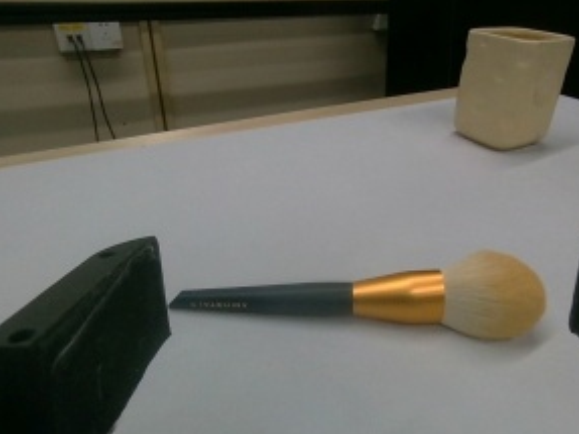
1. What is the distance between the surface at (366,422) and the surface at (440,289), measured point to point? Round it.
Roughly 3 inches.
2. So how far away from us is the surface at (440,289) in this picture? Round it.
It's 8 inches away.
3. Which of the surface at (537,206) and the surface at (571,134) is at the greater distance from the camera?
the surface at (571,134)
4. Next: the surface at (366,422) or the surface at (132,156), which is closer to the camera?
I'd say the surface at (366,422).
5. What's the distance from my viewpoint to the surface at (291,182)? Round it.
Its depth is about 15 inches.
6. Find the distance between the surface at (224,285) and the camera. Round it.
Around 10 inches.
